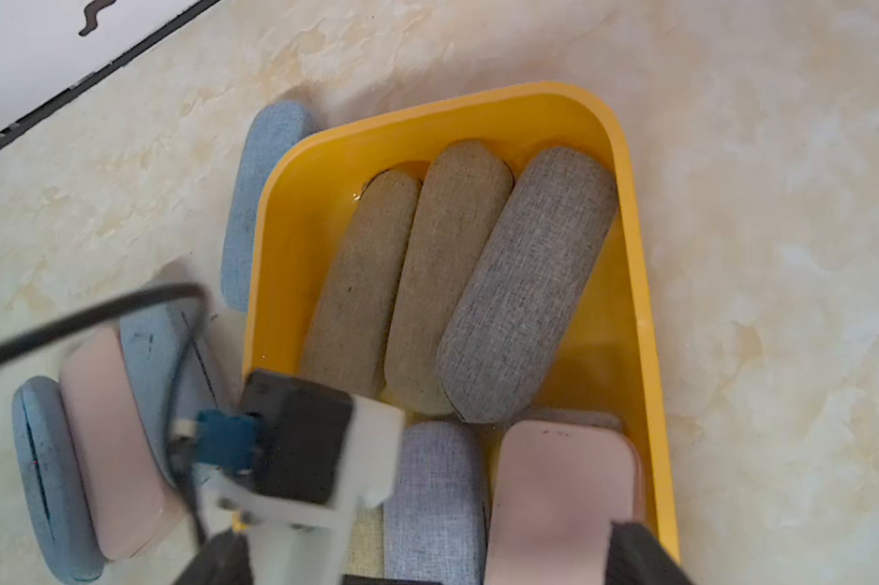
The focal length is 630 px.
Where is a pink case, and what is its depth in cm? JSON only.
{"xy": [134, 507], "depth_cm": 46.6}
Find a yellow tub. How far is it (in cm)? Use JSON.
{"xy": [528, 118], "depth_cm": 39.6}
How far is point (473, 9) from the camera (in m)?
0.505
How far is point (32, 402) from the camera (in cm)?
51.3
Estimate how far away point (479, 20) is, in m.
0.500
